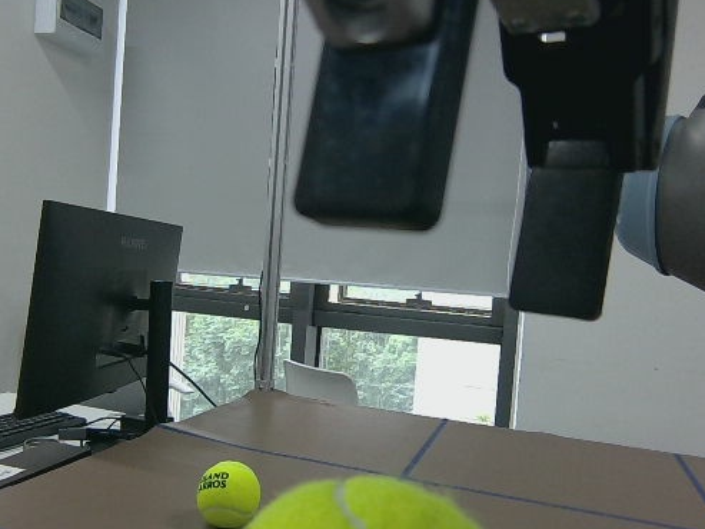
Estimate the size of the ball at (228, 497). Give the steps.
Actual span ~ 6.6 cm
Edges: (228, 461), (228, 526)
Apparent span = 526 - 461 = 65 px
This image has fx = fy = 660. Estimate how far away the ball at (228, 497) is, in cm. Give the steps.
Depth = focal length * actual span / apparent span = 660 * 6.6 / 65 = 67.0 cm
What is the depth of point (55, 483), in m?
0.786
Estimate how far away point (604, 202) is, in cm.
17.1
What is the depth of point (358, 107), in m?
0.096
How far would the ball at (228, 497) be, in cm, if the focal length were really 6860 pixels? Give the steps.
Depth = focal length * actual span / apparent span = 6860 * 6.6 / 65 = 696.6 cm
